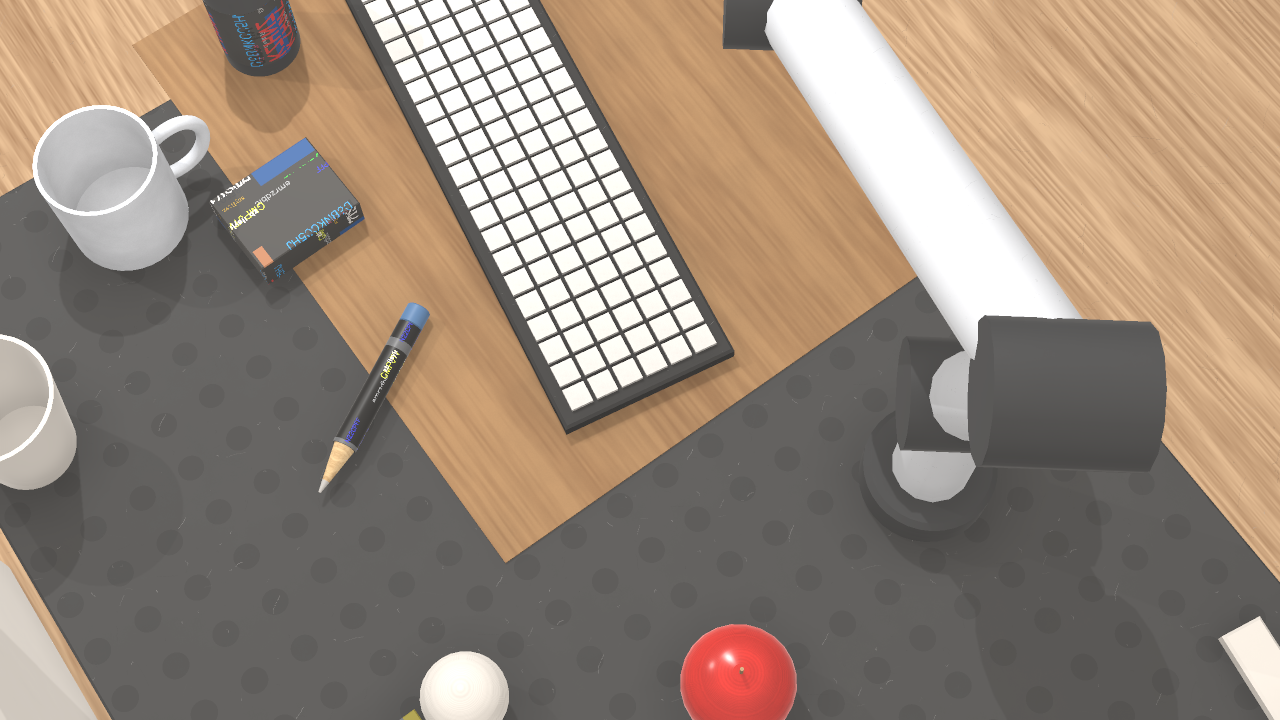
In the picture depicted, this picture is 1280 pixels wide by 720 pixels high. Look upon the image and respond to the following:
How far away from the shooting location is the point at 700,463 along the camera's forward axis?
4.042 feet

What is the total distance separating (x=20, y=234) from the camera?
129.4 cm

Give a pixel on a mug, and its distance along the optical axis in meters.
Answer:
[109,173], 1.307 meters

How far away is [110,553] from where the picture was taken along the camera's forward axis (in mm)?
1209

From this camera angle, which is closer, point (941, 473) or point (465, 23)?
point (941, 473)

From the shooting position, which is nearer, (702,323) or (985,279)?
(985,279)

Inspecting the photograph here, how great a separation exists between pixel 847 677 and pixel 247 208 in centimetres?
52.8

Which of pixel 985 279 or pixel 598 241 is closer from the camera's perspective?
pixel 985 279

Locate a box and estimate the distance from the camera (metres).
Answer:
(287,210), 1.269 metres

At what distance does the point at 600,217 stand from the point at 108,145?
35.3cm

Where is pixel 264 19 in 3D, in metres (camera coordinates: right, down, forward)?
(-0.267, -0.242, 1.275)

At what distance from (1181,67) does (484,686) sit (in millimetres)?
1300

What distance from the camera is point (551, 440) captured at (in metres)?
1.237

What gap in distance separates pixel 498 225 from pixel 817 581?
33.6cm

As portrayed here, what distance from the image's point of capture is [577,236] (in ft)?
4.177

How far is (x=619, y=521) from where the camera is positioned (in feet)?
3.994

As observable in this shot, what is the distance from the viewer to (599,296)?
4.123 ft

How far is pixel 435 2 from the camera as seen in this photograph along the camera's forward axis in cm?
134.2

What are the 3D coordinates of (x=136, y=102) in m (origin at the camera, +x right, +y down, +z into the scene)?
(-0.574, -0.293, 2.047)
